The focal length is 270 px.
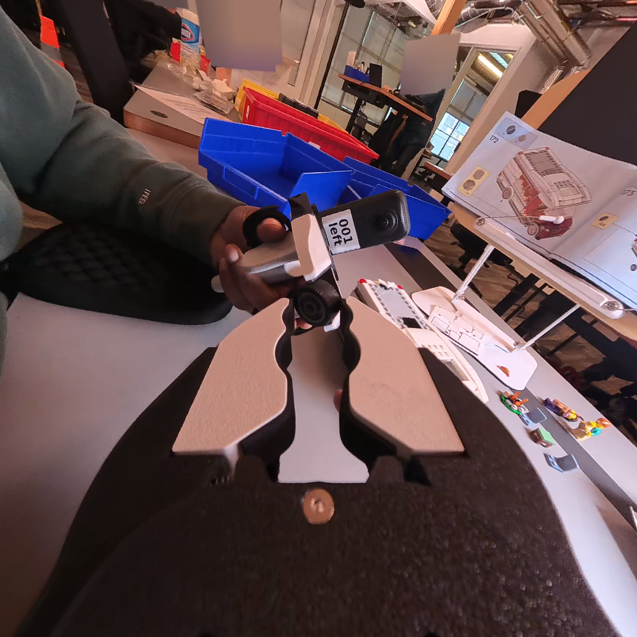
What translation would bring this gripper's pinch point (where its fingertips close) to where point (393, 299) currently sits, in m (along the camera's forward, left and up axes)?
(0.160, -0.086, 0.014)

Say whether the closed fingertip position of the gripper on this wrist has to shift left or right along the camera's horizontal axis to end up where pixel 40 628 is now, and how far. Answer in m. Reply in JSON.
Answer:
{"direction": "left", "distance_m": 0.041}

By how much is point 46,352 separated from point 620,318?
0.573 m

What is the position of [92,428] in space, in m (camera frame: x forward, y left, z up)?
(0.175, 0.148, -0.072)

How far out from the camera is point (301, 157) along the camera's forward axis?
0.697 m

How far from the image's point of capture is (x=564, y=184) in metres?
0.358

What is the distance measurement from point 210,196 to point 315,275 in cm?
19.7

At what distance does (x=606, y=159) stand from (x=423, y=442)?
48.7 centimetres

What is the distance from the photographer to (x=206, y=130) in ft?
1.591

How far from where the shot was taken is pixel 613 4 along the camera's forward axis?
292.7 centimetres

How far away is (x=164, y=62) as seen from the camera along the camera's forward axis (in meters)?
1.153

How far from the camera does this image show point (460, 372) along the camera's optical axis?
0.238 m

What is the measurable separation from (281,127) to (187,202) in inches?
25.48

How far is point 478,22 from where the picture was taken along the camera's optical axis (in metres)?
4.001

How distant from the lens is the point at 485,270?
373.2 centimetres

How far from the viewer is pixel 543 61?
371.4cm

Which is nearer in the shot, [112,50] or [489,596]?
[489,596]

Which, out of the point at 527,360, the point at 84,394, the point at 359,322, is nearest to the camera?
the point at 359,322

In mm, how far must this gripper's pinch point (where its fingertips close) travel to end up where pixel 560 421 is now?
457

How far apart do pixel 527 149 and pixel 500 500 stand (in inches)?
20.01

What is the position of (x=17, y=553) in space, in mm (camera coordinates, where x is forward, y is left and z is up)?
(128, 145, -113)

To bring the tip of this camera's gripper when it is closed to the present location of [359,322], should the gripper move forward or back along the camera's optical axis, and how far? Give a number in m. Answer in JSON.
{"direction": "back", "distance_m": 0.037}

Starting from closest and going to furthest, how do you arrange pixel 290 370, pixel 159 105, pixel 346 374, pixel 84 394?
pixel 84 394 < pixel 290 370 < pixel 346 374 < pixel 159 105

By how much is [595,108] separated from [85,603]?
0.593 m

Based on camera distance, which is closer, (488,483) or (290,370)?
(488,483)

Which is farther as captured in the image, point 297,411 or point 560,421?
point 560,421

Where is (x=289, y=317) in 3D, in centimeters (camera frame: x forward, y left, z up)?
(11.5, 1.3, 0.1)
